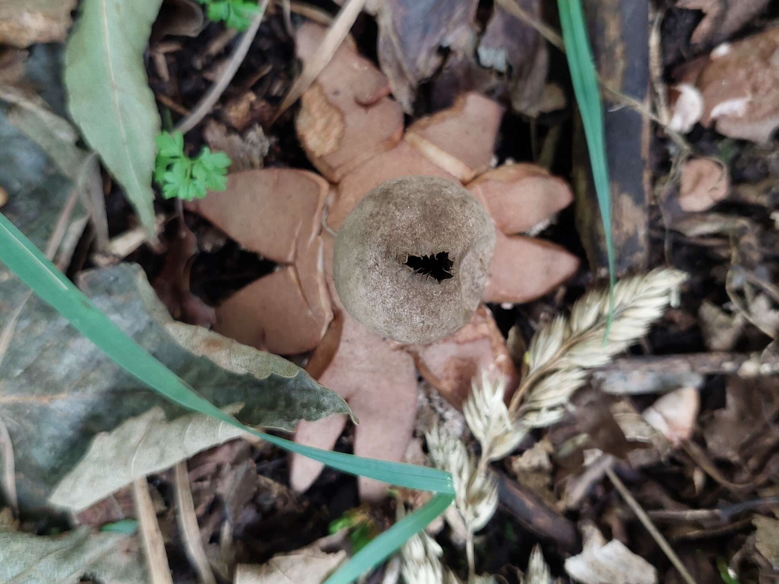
- How far does the parsley-like green leaflet at (188,169) lie from the point of view of this shot?
- 0.140 meters
- Which one is closer up, the spot at (284,151) or the grey-green leaf at (138,454)?
- the grey-green leaf at (138,454)
- Give the depth of the spot at (254,111) relative to the camera.
- 0.154 meters
- What's the camera's distance to the spot at (534,466)?
- 0.160 meters
- What's the camera's distance to the spot at (124,402)?
- 0.137 meters
